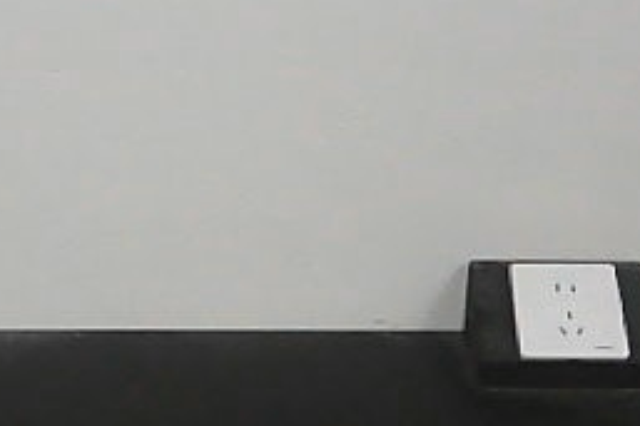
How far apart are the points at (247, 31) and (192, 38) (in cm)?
4.3
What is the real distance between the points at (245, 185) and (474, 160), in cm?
18.6
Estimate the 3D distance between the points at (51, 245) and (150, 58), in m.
0.184
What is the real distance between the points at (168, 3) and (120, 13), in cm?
3.7
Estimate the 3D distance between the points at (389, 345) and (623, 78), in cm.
29.1
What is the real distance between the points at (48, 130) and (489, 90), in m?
0.350
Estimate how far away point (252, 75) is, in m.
0.960
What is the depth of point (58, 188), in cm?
100.0
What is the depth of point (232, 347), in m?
1.035
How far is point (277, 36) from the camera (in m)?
0.948
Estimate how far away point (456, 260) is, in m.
1.026
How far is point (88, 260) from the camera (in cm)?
103.1
